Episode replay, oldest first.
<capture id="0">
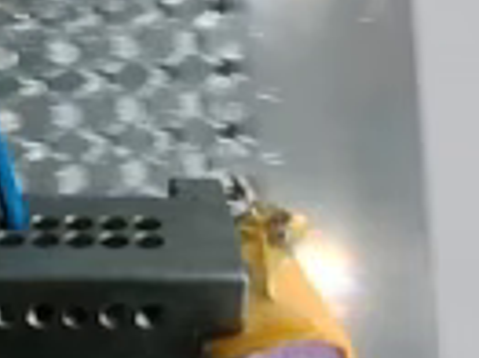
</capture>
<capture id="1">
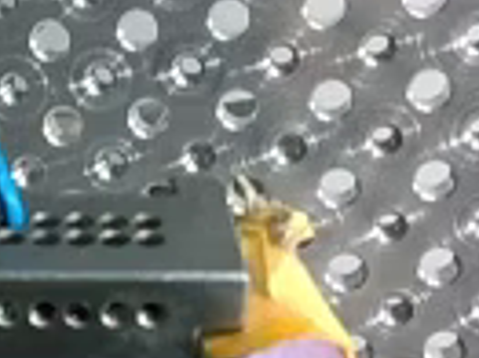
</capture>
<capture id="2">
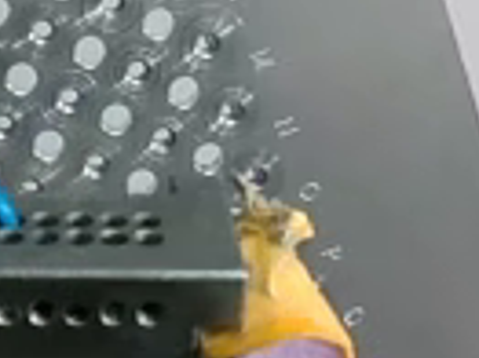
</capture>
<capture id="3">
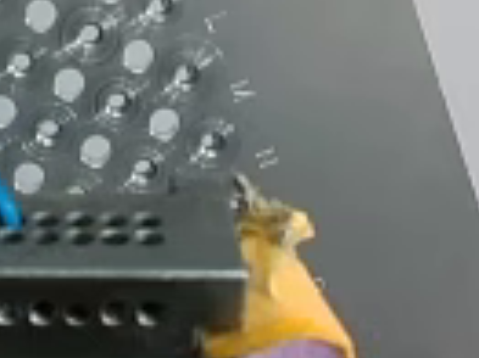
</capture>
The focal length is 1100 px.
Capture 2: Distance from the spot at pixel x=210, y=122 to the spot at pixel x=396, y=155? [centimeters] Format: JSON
{"answer_cm": 5.9}
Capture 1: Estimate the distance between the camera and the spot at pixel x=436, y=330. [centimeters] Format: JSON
{"answer_cm": 28.8}
